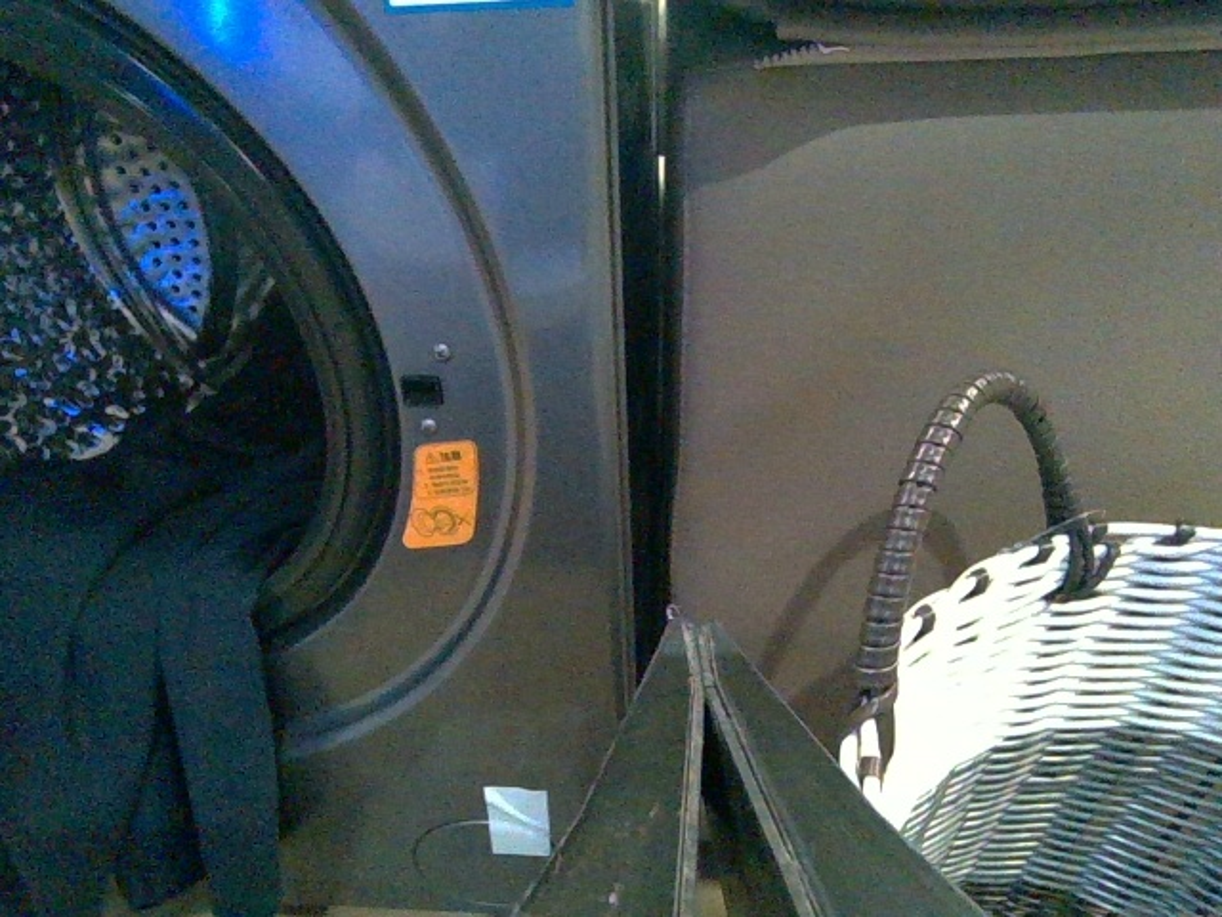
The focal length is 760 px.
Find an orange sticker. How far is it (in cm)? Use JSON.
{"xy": [442, 493], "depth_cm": 37.3}
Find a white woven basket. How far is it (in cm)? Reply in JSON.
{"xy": [1070, 709], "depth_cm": 36.0}
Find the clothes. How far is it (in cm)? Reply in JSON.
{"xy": [174, 690], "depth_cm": 43.2}
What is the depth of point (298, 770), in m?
0.49
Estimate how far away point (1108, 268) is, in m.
0.31
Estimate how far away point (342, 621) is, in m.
0.43
